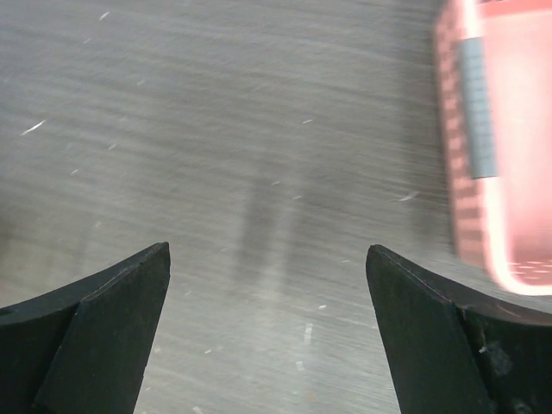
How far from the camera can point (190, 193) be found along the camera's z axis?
29.2 centimetres

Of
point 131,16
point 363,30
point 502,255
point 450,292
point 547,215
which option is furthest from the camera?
point 131,16

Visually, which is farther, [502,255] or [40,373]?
[502,255]

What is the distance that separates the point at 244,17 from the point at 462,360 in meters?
0.304

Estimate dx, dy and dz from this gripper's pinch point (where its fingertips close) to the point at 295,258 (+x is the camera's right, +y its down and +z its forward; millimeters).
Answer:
(22, 21, 128)

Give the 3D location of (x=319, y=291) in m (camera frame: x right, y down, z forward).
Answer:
(0.039, 0.065, 0.274)

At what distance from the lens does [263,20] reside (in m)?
0.291

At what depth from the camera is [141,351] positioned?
0.388 feet

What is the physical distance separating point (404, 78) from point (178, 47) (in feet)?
0.642

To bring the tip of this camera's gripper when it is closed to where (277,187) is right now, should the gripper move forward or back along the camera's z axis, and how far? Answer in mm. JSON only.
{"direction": "forward", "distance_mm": 133}

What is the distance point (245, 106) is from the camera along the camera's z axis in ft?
0.948

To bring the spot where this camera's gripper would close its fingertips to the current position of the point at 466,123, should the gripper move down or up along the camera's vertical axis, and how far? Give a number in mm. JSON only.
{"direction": "up", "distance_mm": 68}

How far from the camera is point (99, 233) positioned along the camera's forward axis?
0.301 m

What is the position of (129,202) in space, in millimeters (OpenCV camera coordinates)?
(-125, -8, 298)

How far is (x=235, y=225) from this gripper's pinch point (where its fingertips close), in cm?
13.9

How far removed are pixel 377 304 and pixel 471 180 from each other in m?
0.108

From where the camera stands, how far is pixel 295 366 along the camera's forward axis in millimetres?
273

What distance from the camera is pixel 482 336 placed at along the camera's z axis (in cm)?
6.8

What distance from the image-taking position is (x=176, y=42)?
11.81 inches

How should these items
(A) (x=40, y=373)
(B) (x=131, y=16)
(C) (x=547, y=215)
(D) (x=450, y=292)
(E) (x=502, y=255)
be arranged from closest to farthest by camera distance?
(A) (x=40, y=373) → (D) (x=450, y=292) → (E) (x=502, y=255) → (C) (x=547, y=215) → (B) (x=131, y=16)

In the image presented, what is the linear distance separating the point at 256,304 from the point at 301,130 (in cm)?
14.8

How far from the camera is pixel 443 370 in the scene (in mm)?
83

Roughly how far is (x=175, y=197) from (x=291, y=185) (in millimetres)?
101

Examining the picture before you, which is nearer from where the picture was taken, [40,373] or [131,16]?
[40,373]

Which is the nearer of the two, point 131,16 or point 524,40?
point 524,40

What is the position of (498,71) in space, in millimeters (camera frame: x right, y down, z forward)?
(176, -108, 258)

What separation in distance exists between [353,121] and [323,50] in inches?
2.59
